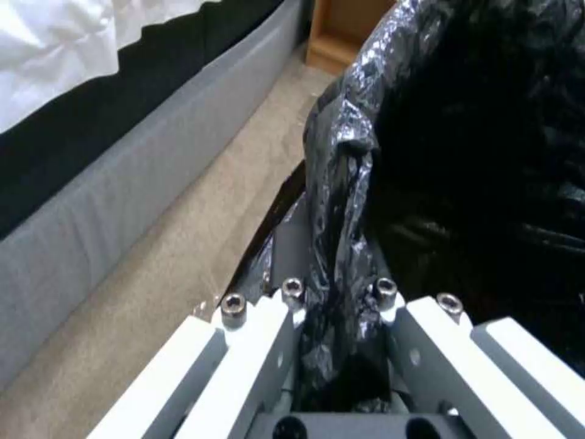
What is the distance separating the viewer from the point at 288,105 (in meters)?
1.053

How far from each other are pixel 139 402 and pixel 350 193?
0.077 metres

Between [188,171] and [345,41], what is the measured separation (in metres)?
0.981

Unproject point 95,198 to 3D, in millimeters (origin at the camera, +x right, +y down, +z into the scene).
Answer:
(-306, -24, 461)

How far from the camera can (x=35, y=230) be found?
15.14 inches

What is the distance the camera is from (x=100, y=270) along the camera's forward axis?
524 mm

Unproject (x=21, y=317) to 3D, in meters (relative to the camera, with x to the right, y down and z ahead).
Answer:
(-0.370, 0.101, 0.404)

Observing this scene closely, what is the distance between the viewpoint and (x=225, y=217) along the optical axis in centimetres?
69.7

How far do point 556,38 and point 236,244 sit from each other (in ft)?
1.901

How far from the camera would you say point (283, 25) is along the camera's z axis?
102.7cm

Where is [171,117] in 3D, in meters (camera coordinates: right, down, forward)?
(-0.234, -0.147, 0.577)

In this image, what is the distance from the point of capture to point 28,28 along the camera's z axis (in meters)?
0.261

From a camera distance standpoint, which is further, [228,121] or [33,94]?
[228,121]

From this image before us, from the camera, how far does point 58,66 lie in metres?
0.299

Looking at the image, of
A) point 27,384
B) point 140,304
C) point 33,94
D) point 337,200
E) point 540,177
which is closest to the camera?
point 337,200

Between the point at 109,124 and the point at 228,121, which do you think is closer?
the point at 109,124

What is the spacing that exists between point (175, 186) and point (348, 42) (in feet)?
3.381

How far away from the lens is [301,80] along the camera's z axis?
1184 millimetres

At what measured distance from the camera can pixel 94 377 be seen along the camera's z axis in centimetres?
46.7

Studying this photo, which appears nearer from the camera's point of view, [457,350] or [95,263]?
[457,350]

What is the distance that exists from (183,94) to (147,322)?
1.122 ft

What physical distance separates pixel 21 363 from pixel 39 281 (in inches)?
4.17

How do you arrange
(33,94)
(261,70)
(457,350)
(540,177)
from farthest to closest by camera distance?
1. (261,70)
2. (33,94)
3. (540,177)
4. (457,350)
